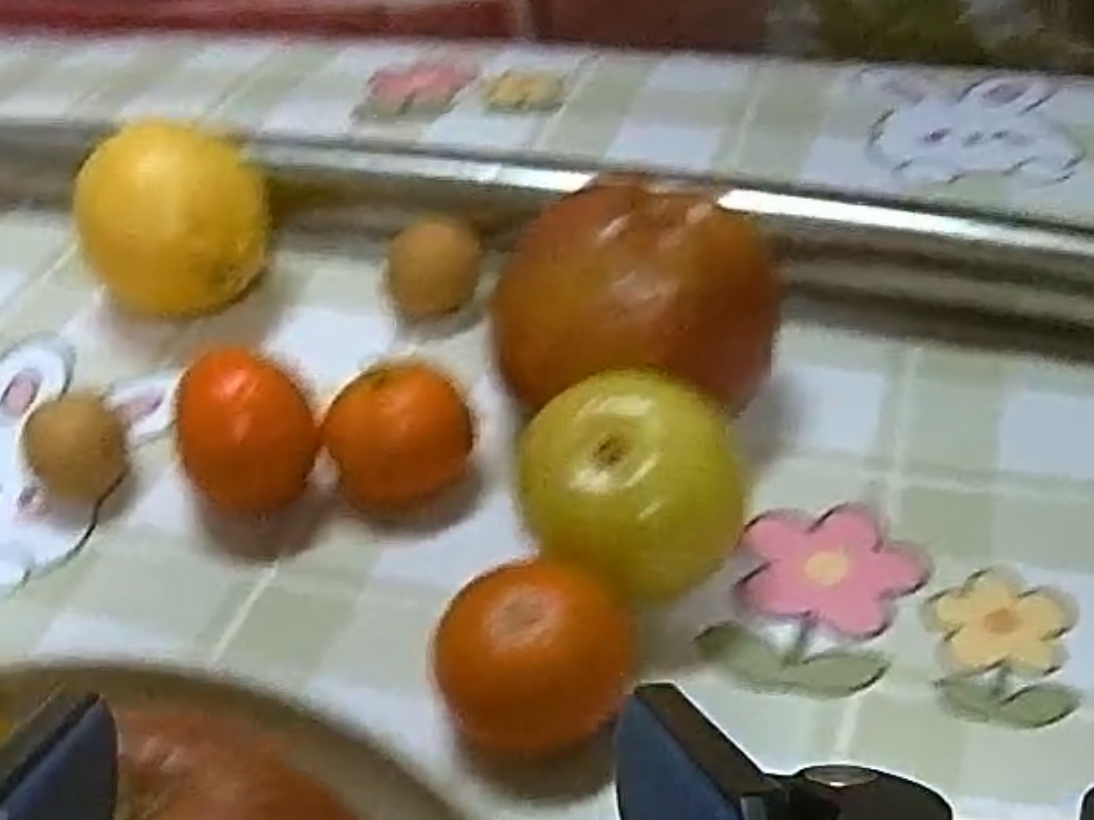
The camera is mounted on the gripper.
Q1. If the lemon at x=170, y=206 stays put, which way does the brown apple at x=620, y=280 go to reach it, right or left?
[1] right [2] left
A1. 2

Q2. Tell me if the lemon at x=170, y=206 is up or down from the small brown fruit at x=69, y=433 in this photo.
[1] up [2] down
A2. 1

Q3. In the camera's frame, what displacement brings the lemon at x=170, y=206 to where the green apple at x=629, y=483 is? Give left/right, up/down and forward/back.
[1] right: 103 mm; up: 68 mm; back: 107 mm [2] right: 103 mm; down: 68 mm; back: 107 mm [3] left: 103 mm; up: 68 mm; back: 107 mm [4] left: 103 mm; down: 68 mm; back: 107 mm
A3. 2

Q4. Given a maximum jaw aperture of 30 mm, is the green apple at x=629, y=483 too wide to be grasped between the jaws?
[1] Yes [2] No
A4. 1

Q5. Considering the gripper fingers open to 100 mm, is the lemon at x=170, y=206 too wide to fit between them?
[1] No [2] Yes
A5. 1

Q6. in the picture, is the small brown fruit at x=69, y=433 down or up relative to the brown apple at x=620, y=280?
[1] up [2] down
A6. 2

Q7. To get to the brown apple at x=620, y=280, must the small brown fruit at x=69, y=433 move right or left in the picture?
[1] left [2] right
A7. 2

